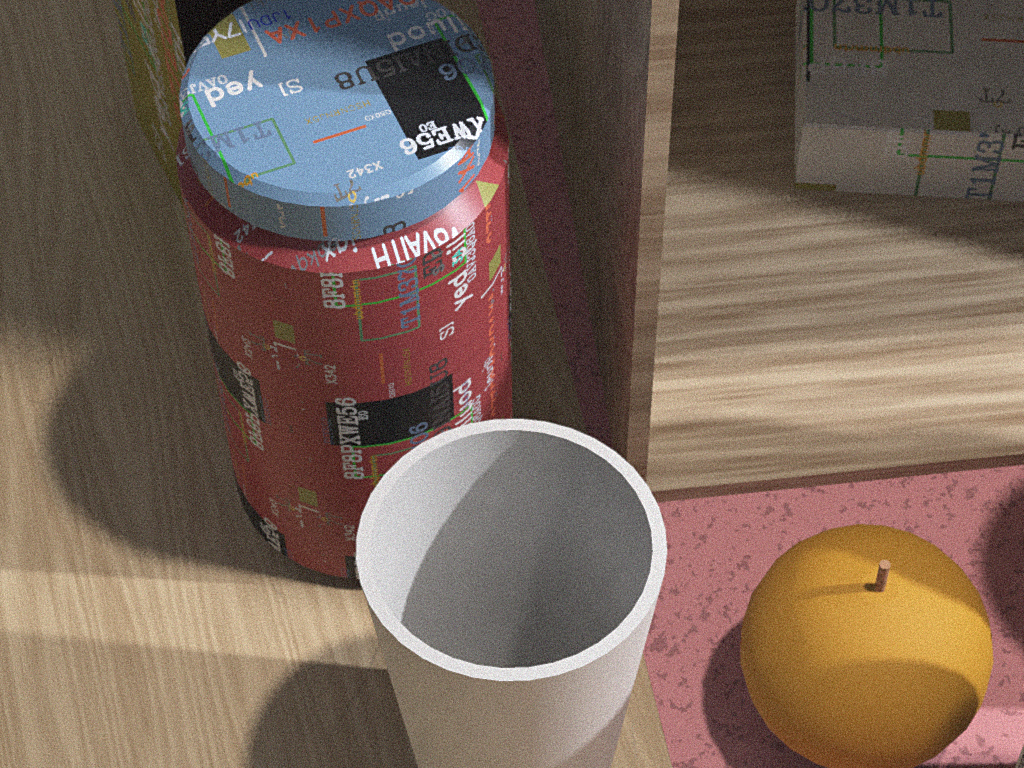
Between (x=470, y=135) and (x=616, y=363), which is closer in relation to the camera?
(x=470, y=135)

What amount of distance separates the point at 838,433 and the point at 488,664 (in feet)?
0.396

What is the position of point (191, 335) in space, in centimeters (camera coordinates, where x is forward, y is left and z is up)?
(63.7, 9.1, 1.4)

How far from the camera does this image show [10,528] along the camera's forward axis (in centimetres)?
59.8

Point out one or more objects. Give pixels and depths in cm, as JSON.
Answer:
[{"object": "jar", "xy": [345, 249], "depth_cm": 48.1}]

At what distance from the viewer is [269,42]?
0.495 meters

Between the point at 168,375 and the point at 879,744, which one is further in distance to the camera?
the point at 168,375

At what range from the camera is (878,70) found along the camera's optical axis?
65.0 cm

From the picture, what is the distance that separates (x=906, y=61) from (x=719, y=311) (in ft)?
0.308

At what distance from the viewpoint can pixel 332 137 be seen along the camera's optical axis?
1.569 feet

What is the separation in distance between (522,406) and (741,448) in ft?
0.203

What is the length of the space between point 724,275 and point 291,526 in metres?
0.152

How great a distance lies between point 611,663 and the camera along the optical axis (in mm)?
467

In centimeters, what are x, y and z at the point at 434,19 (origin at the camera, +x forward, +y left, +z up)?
(49.9, 1.7, 8.1)

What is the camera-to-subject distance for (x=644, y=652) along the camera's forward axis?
0.573 meters

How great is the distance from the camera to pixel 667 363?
62.2 cm

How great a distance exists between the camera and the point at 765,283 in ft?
2.096

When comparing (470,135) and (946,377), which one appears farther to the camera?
(946,377)
